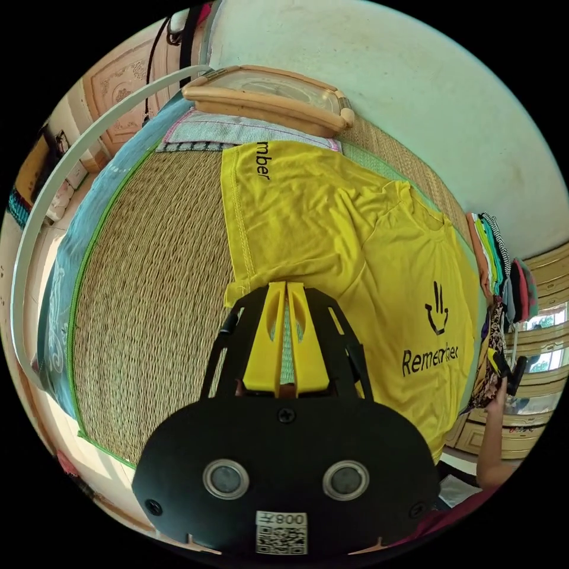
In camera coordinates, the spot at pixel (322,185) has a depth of 25.8 centimeters.
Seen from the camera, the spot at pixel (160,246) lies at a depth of 18.1 centimeters.
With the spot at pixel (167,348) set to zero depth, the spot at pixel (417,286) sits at 12.7 centimeters.
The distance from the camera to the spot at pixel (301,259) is 22.9 centimeters.
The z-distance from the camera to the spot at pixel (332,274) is 23.5 centimeters.
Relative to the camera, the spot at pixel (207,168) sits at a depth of 21.3 centimeters.
